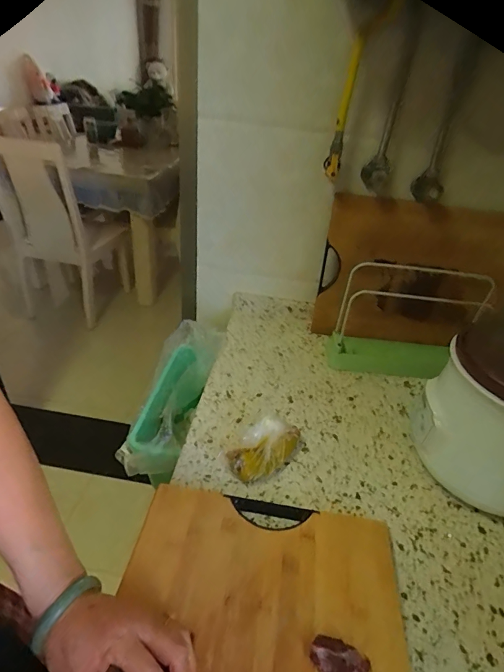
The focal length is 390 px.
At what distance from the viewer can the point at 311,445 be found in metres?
0.602

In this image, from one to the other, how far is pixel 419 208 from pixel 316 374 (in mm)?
360

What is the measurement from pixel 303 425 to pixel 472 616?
309 millimetres

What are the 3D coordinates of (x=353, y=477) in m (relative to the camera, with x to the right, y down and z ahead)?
(0.147, 0.204, 0.558)

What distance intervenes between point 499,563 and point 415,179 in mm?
594

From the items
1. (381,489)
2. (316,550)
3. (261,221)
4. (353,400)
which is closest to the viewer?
(316,550)

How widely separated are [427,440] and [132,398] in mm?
1950

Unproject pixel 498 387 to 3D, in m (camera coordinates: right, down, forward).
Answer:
(0.284, 0.059, 0.441)

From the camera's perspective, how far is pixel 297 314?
895 millimetres

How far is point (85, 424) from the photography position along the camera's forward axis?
1.502 m

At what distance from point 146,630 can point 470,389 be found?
42.9 cm

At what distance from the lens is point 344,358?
2.523 feet

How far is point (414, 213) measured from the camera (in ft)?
2.334

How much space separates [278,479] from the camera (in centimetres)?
54.8

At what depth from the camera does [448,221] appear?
0.749 metres

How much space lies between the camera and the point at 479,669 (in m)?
0.388

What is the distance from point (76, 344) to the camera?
7.545 ft

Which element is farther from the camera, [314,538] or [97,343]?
[97,343]

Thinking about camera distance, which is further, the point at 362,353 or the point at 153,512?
the point at 362,353

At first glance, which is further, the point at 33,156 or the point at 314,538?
the point at 33,156

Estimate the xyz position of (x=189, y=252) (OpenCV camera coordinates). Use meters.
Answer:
(-0.141, -0.188, 0.874)

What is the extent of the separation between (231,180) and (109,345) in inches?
67.91

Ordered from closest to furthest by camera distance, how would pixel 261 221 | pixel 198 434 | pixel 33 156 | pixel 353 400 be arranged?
pixel 198 434
pixel 353 400
pixel 261 221
pixel 33 156
